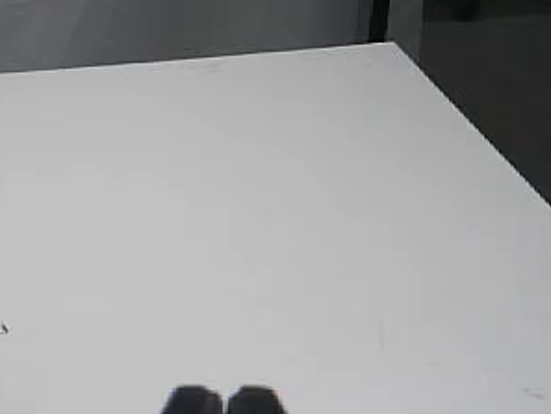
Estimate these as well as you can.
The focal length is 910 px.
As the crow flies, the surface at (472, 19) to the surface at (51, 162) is 1775 mm.
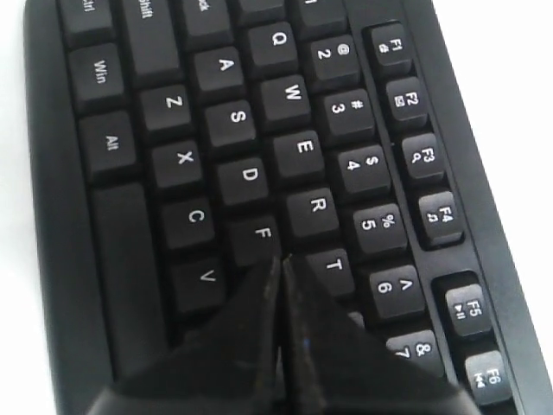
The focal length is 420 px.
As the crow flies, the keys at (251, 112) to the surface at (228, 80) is 13 mm.
